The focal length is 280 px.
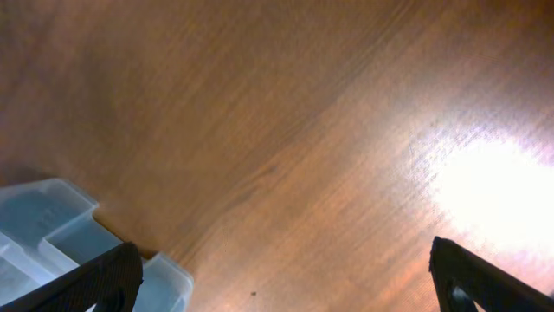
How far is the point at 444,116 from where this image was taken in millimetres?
329

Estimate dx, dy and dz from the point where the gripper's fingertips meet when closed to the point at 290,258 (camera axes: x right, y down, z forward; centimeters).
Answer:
(2.1, 10.3, 27.7)

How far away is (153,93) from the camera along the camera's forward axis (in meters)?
0.342

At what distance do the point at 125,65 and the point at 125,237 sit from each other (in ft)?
0.737

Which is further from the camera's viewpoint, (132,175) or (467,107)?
(132,175)

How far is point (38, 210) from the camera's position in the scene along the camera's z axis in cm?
31.5

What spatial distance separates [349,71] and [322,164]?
0.114 m

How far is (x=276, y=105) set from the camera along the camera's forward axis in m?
0.337

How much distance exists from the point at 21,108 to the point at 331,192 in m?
0.408

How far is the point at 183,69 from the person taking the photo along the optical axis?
33.5cm

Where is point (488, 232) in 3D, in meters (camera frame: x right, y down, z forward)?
(0.271, 0.098, 0.351)

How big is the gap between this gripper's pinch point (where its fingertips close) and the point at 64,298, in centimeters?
5.7

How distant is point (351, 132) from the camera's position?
33.8 cm

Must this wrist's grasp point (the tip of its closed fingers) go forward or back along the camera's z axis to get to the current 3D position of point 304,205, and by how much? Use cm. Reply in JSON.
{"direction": "forward", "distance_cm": 26.3}

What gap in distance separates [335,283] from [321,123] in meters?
0.215

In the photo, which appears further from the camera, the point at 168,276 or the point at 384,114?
the point at 168,276

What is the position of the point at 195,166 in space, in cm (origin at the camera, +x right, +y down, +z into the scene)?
(-10.0, 1.5, 35.6)

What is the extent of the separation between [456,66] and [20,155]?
55.4 cm

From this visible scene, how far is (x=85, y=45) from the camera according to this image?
1.103 feet

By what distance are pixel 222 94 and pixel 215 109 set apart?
0.020 meters

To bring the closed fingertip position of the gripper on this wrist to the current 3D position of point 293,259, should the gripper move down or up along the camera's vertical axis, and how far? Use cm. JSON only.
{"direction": "down", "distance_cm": 10.4}

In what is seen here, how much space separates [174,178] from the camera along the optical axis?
360mm

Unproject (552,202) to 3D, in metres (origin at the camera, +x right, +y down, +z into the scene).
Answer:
(0.340, 0.058, 0.341)

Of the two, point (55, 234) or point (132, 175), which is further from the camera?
point (132, 175)

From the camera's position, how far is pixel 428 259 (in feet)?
1.187
